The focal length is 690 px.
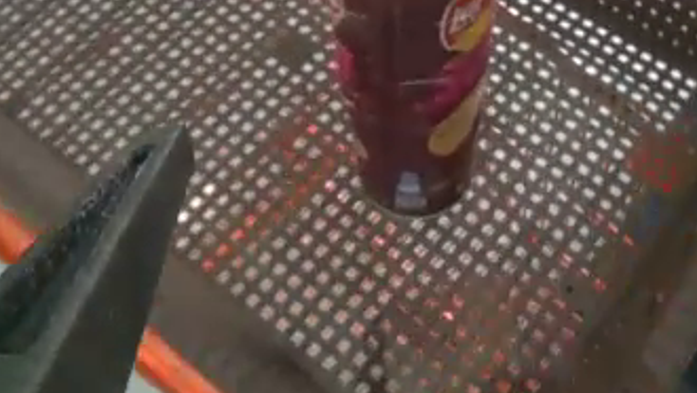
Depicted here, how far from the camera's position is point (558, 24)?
16.87 inches

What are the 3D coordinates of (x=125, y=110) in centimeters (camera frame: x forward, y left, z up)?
(42.9, 13.3, 5.2)

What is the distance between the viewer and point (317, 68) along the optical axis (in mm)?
436

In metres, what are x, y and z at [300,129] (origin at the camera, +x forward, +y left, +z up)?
(0.418, 0.027, 0.040)

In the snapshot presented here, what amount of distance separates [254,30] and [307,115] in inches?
2.78

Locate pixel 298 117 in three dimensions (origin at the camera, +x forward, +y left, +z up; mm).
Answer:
(422, 29, 48)

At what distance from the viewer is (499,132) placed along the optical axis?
1.345ft

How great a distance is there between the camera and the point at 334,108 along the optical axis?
42.3 centimetres

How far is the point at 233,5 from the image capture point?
1.497 ft

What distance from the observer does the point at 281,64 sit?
0.436 metres

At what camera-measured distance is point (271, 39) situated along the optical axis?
0.444m

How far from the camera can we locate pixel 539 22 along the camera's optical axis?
0.431m

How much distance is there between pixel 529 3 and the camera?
436 millimetres
